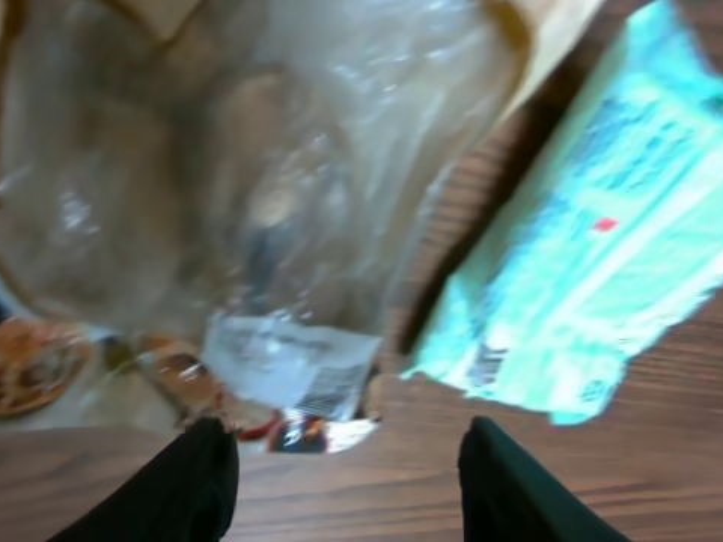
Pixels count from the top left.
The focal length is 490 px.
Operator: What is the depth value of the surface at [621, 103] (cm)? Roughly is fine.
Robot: approx. 12 centimetres
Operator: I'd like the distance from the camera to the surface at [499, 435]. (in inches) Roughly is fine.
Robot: approx. 3 inches
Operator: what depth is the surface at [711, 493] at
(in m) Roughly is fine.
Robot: approx. 0.25 metres
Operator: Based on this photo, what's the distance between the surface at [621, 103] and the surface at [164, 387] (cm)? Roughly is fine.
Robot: approx. 15 centimetres
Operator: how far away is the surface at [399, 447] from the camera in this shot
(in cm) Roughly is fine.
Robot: approx. 21 centimetres
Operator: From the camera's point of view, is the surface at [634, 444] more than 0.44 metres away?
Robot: no
